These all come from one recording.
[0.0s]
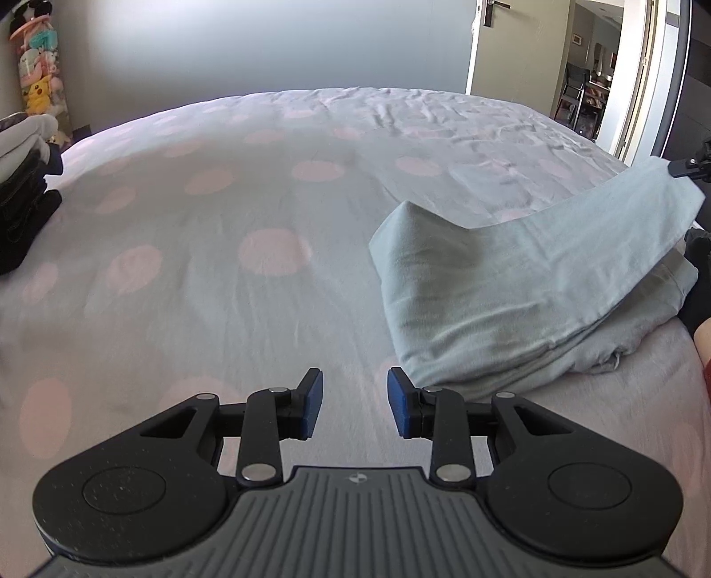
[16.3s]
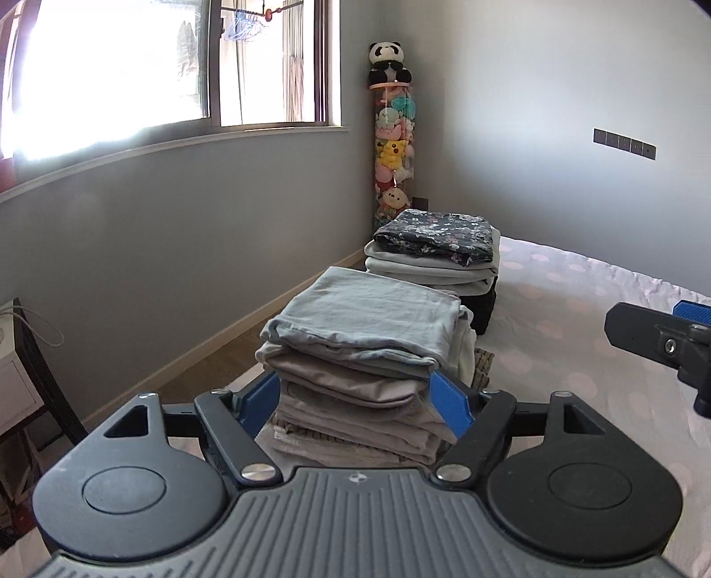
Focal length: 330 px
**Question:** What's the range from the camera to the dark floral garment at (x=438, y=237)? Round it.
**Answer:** 63 cm

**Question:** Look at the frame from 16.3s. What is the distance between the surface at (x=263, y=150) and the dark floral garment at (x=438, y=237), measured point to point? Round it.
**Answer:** 108 cm

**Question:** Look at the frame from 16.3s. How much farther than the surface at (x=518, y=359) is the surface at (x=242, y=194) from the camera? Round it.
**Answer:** 72 cm

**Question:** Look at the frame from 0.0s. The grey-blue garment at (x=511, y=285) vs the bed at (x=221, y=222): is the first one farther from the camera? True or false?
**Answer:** False

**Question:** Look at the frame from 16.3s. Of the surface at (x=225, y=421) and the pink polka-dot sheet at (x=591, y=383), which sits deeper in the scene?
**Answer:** The pink polka-dot sheet at (x=591, y=383)

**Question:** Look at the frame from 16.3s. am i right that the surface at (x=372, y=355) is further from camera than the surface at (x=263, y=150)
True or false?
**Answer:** False

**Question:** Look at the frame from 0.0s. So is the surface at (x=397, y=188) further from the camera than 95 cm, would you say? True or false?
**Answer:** False

